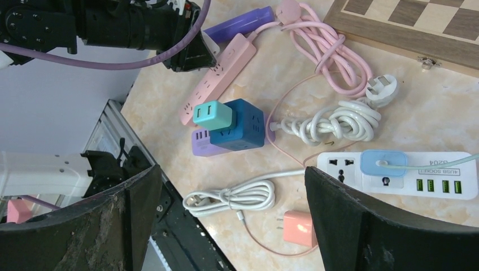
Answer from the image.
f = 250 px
Q: If the purple cylinder at 243,25 drifted to the left in the image, would it gain clearance from the white plug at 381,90?
A: yes
Q: If I'm looking into the lens and want the purple cylinder at 243,25 moved next to the white plug, do I move it to my left or right?
A: left
